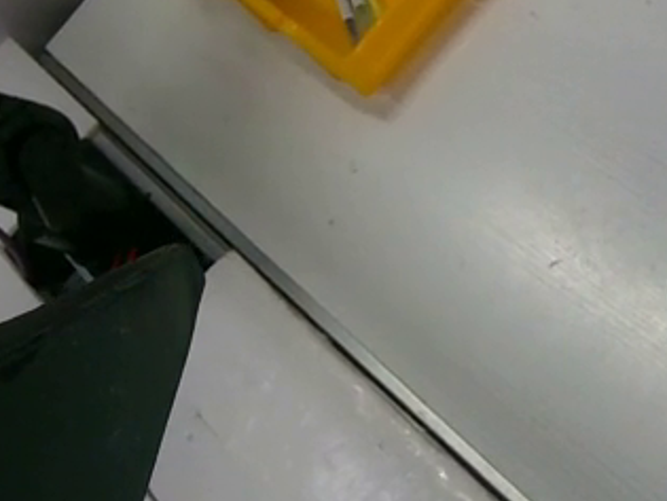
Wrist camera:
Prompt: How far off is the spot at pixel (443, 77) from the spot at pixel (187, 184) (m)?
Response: 0.217 m

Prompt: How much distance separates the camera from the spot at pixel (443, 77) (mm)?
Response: 556 mm

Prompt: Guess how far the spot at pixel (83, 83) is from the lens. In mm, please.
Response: 761 mm

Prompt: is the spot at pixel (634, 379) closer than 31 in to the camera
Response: yes

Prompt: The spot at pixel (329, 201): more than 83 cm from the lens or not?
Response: no

